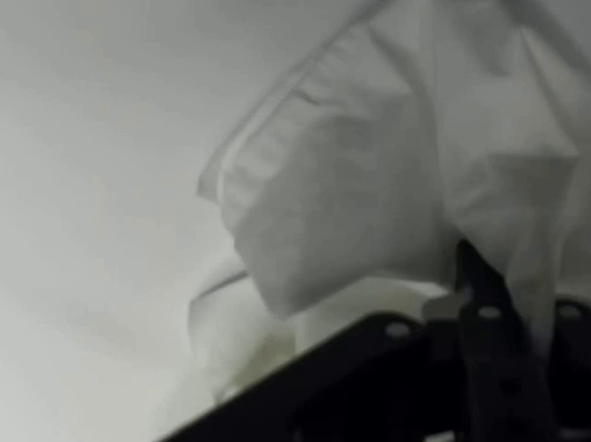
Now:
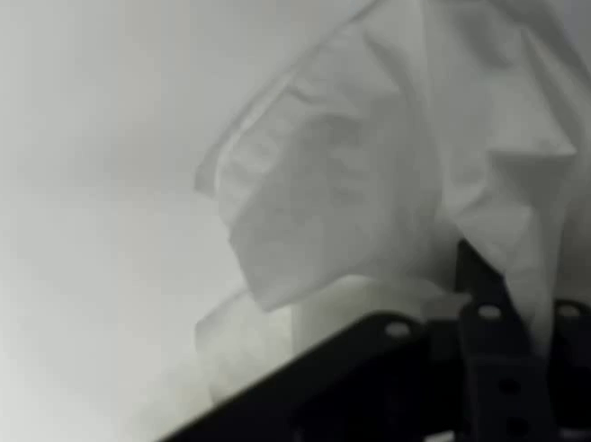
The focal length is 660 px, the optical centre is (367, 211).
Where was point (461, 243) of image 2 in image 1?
moved
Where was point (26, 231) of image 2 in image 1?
[50, 201]
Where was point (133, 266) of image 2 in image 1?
[171, 239]
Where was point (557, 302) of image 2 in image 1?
on the gripper
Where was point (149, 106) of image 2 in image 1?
[182, 68]
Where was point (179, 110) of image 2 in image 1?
[216, 74]
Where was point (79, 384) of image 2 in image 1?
[119, 358]
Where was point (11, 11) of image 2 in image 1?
out of view
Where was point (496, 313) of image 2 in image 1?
on the gripper
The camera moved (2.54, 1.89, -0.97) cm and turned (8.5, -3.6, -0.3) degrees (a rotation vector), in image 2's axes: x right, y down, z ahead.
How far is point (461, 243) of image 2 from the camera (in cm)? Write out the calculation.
In image 1: it moved, so can't triangulate
Estimated depth: about 15.9 cm
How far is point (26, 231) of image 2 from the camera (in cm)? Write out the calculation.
In image 1: (50, 201)
Lens distortion: small
With the camera's turn undone = (50, 201) rotated by (-8.5, 3.6, 0.3) degrees = (97, 297)
Parallax in x = 97 - 26 = 71 px
Pixels from centre = 97 - 367 = -270 px
Depth = (focal length * move right - pixels from centre * move ahead) / parallax = (660 * 2.54 - (-270) * (-0.97)) / 71 = (1676.4 - 261.9) / 71 = 1414.5 / 71 = 19.9 cm
